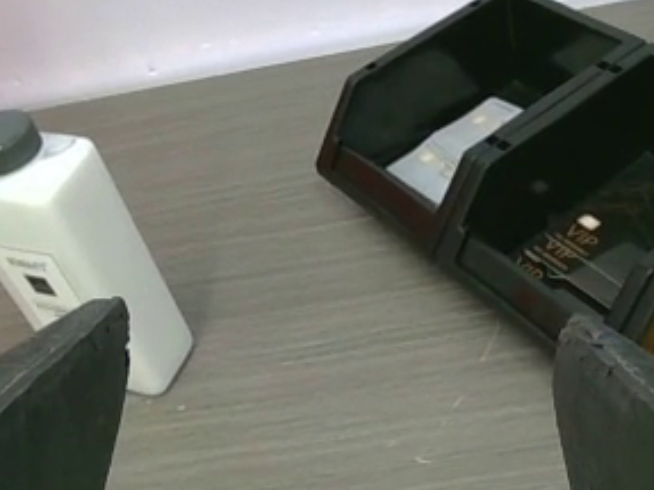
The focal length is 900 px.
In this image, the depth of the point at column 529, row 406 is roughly 46.0 centimeters.
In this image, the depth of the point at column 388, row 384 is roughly 48.9 centimeters.
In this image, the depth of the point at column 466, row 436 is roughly 45.6 centimeters.
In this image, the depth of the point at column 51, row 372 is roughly 11.3 centimeters.
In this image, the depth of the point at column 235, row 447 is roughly 48.2 centimeters.
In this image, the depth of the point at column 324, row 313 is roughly 53.4 centimeters.
